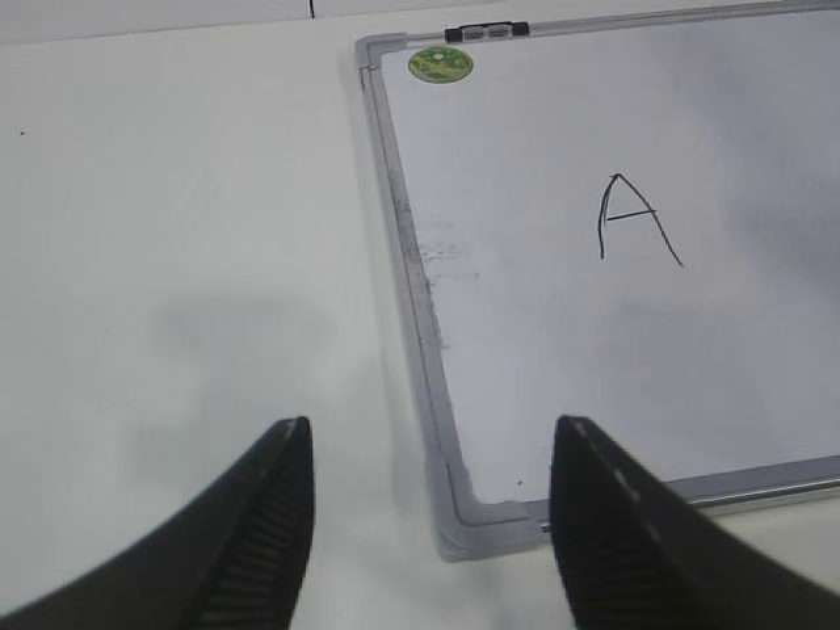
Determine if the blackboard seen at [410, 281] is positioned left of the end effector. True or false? true
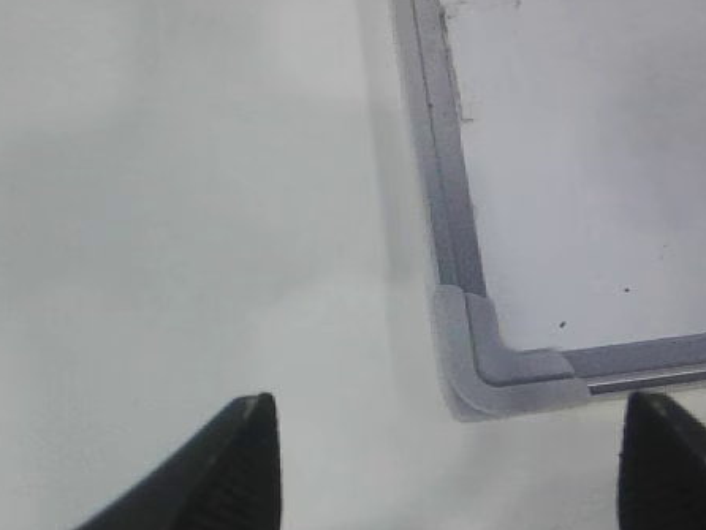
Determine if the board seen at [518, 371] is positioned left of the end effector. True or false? false
